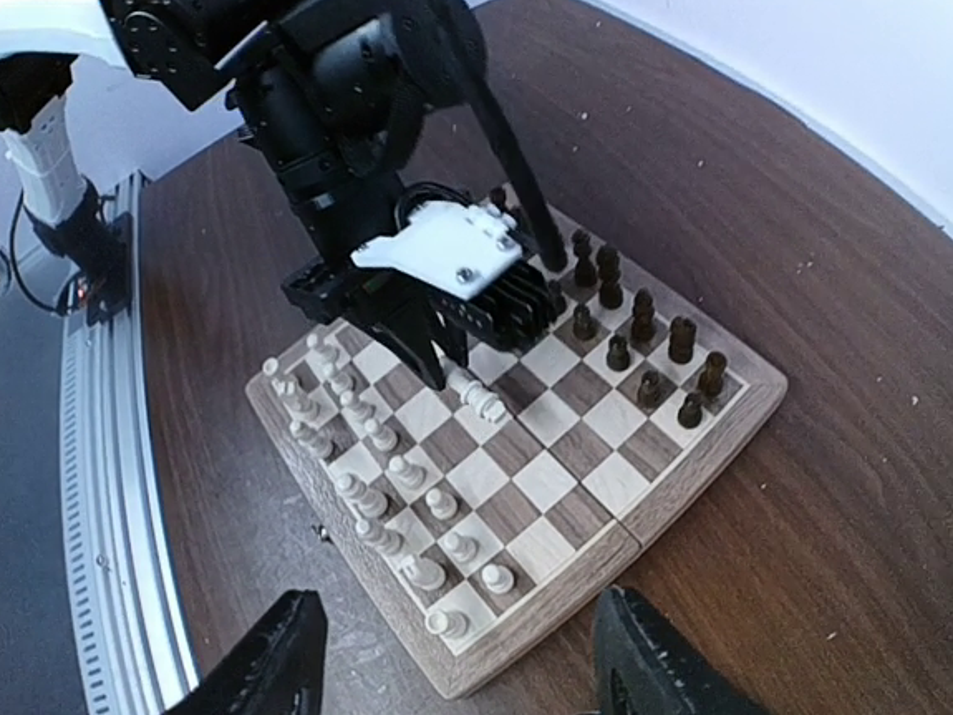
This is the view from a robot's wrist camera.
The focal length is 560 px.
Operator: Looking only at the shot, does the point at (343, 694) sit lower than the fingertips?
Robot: Yes.
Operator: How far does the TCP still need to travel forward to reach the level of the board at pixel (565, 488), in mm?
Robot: Roughly 191 mm ahead of the tips.
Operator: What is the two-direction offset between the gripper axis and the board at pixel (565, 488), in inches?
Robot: Shift 2.6 in to the right and 5.3 in down.
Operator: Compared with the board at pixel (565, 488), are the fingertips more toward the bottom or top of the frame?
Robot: The fingertips are closer to the bottom edge than the board at pixel (565, 488).
